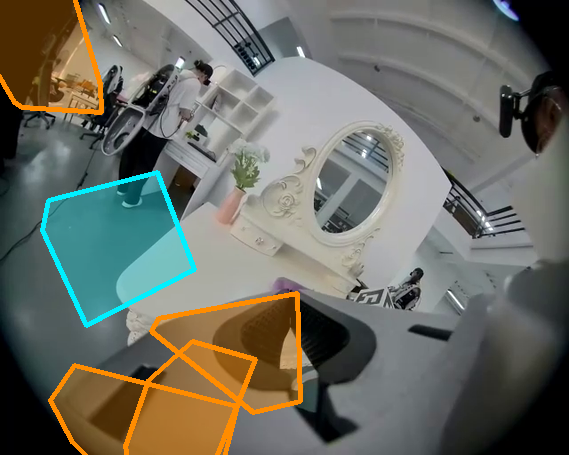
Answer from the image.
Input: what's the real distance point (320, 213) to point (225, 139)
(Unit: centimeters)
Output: 263.0
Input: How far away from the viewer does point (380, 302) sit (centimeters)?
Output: 17.4
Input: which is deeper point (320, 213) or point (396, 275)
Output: point (320, 213)
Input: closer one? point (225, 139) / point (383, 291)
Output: point (383, 291)
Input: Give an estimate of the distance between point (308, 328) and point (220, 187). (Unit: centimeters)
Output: 200.7
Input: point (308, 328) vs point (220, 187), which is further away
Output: point (220, 187)
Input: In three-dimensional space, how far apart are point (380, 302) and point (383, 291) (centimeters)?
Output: 3.7
